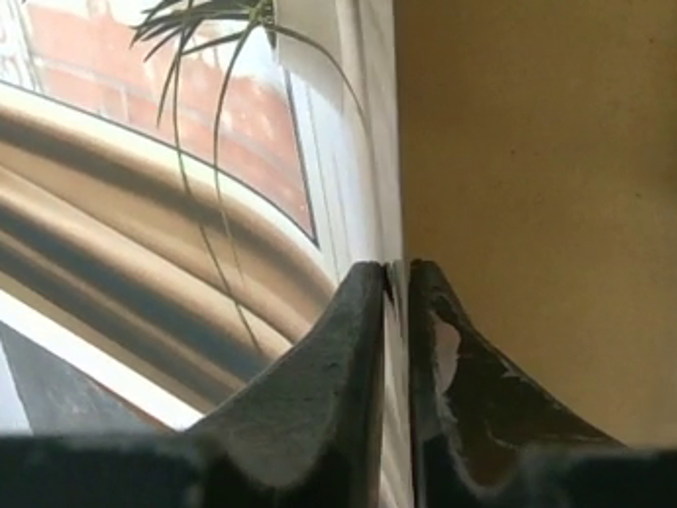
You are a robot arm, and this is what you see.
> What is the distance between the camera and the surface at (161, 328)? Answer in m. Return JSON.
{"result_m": 0.345}
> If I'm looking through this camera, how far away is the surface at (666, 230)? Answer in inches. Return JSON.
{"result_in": 6.9}
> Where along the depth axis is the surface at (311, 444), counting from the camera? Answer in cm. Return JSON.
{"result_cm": 7.7}
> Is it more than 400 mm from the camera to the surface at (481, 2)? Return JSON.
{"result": false}
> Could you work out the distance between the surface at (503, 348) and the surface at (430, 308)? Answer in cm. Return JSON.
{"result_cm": 11.6}
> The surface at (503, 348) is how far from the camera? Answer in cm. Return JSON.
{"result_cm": 22.7}
